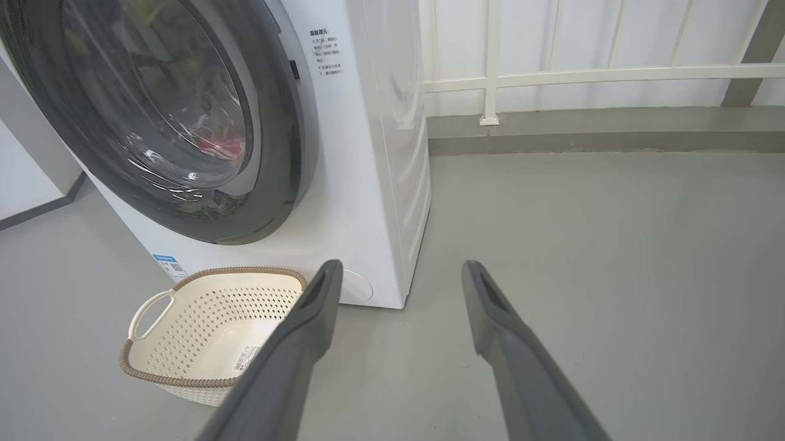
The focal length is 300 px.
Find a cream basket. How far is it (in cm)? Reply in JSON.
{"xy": [192, 354], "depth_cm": 56.2}
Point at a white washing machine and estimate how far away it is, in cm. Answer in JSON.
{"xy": [205, 75], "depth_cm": 44.2}
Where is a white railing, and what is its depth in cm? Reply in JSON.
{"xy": [492, 81], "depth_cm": 101.3}
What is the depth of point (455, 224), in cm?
78.2
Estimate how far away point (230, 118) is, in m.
0.490
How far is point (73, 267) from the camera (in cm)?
90.1
